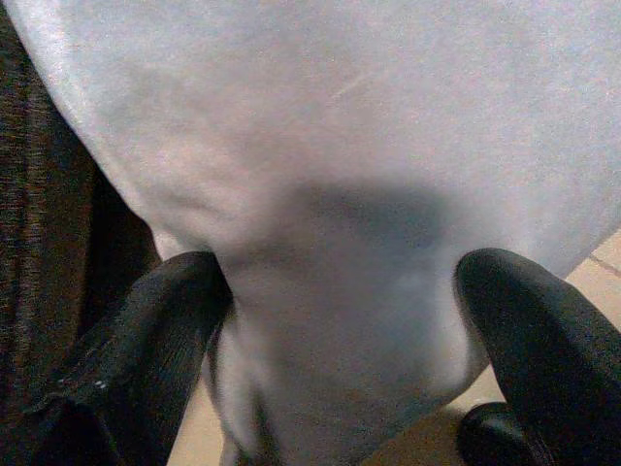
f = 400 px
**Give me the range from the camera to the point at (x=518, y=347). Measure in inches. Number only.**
3.1

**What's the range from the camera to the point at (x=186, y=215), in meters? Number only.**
0.089

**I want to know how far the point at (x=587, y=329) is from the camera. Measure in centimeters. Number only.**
6.6

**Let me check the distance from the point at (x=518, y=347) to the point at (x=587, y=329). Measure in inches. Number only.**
0.6

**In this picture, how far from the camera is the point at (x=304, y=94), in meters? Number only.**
0.077

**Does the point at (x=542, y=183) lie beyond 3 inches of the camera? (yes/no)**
yes

